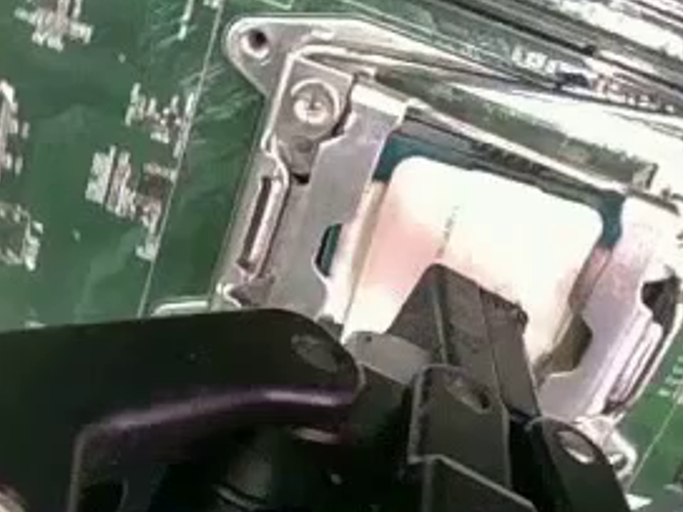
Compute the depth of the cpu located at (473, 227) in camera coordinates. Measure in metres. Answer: approximately 0.183 meters
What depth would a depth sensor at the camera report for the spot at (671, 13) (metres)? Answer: approximately 0.171 meters
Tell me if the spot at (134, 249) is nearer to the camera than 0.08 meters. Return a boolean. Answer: false
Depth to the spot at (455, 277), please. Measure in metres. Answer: approximately 0.171 meters
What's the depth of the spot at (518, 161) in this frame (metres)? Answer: approximately 0.179 meters
